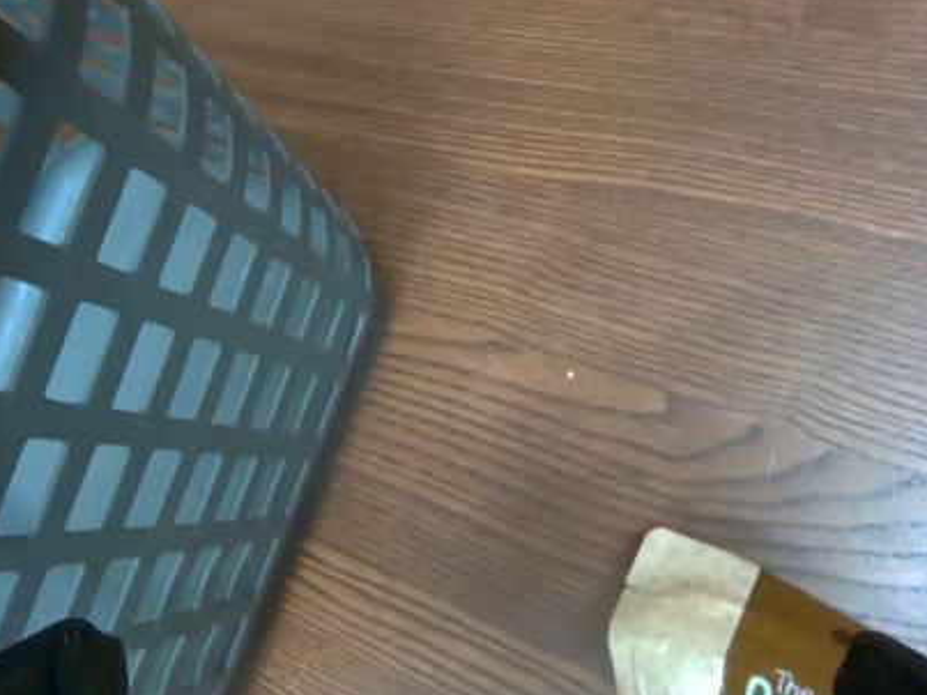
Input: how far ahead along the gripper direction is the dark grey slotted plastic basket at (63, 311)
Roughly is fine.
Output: roughly 4 inches
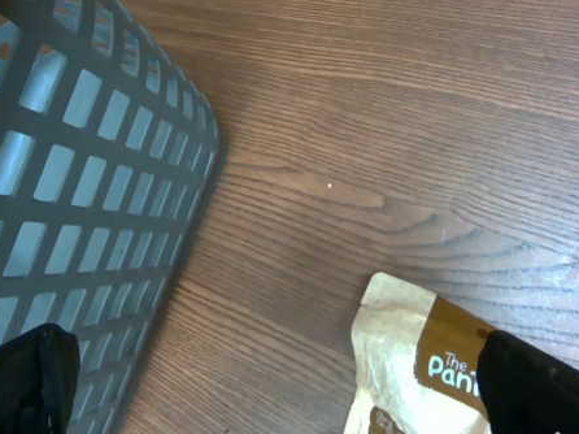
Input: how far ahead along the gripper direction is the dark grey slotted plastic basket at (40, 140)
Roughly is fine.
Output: roughly 4 inches
